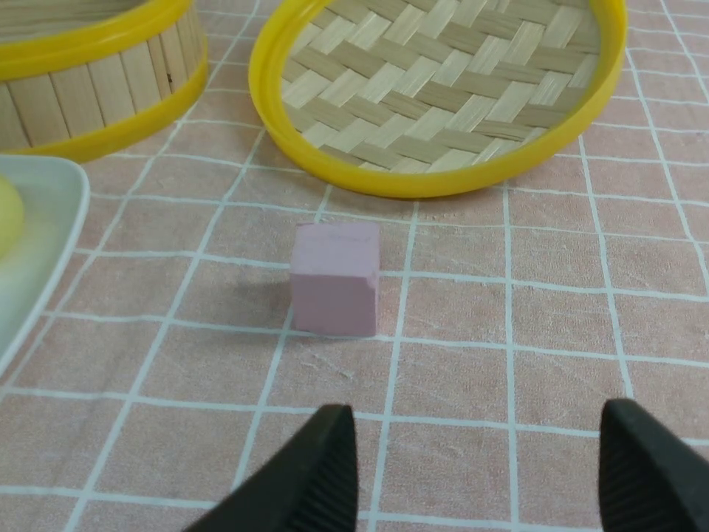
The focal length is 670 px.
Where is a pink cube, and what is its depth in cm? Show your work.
Pixel: (335, 253)
Edge pixels: (334, 224), (334, 335)
Size in pixels = 335 - 224 = 111 px
True size ≈ 4.7 cm
Depth = focal length · true size / size in pixels = 670 · 4.7 / 111 = 28.4 cm
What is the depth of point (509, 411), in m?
0.263
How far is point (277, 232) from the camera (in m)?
0.333
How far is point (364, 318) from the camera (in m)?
0.280
